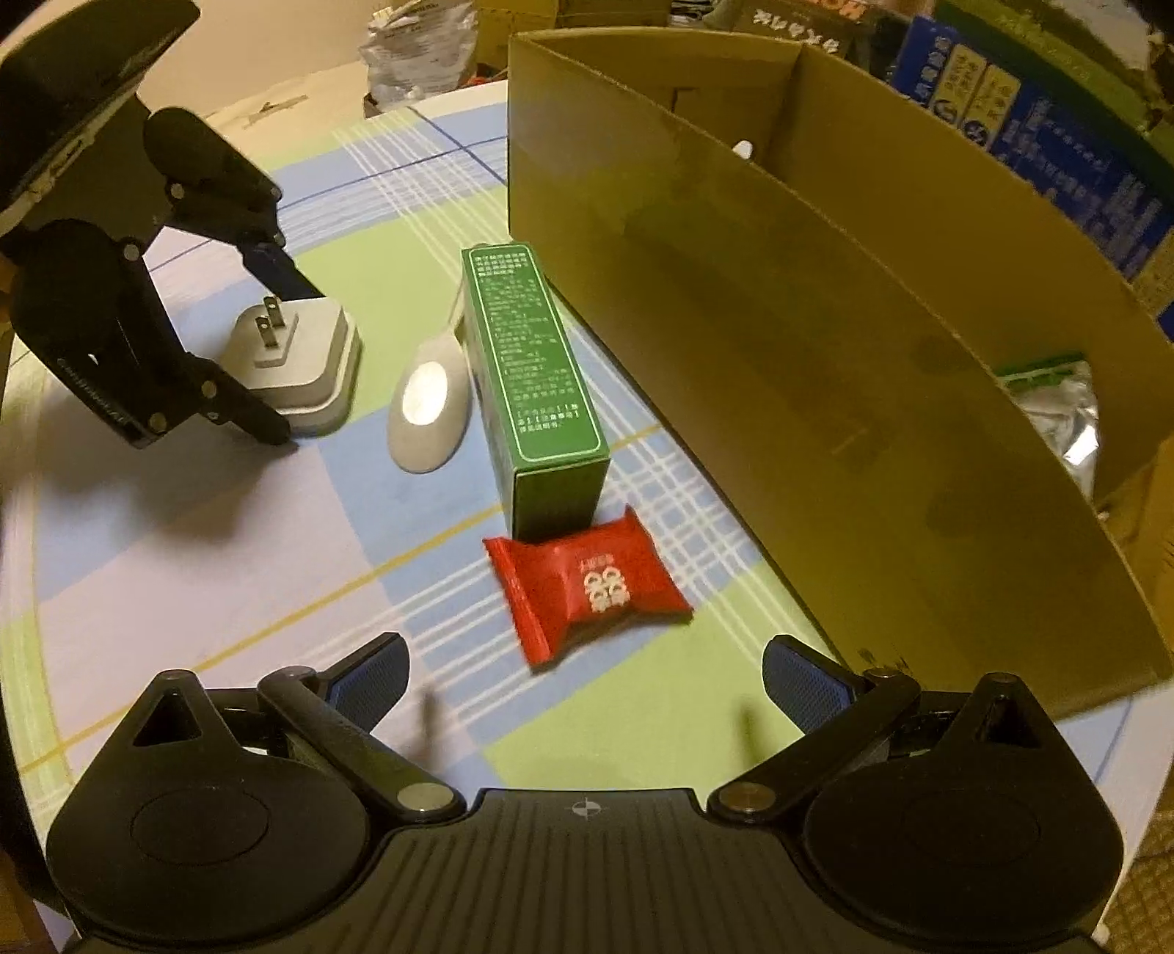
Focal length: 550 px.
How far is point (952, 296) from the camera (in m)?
0.263
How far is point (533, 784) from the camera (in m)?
0.166
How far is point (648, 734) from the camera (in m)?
0.178
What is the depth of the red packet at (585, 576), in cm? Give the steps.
Real span ≈ 5.3 cm
Endpoints: (509, 603), (656, 552)
Span in the image = √((656 - 509)² + (603 - 552)²) = 156 px
Distance from the camera = focal length × real span / span in the image = 550 × 5.3 / 156 = 18.7 cm
